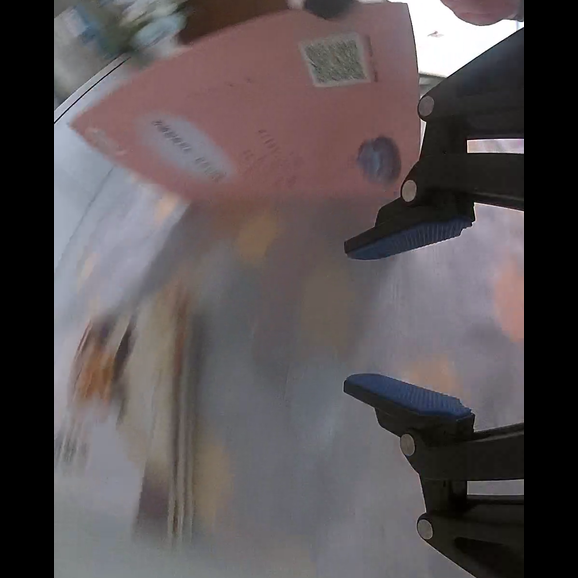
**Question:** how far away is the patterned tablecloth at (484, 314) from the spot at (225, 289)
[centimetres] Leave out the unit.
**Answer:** 18.3

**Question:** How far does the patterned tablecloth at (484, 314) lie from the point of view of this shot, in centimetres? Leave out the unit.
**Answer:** 15.4

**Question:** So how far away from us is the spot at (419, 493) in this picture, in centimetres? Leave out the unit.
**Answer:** 11.9

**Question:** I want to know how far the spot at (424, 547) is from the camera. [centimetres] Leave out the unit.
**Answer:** 10.1

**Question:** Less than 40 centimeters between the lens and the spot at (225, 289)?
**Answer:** yes

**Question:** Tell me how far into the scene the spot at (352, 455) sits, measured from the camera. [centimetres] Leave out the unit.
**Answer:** 14.1

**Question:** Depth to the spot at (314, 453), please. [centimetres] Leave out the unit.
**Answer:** 14.7

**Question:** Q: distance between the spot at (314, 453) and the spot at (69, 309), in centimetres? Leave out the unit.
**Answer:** 34.2

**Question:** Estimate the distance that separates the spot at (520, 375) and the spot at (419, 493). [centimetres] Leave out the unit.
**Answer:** 9.0

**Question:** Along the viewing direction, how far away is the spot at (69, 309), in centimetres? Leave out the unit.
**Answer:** 30.5

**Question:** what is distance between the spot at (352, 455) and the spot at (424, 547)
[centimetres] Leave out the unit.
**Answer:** 7.3

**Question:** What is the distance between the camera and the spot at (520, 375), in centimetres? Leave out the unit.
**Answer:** 12.9

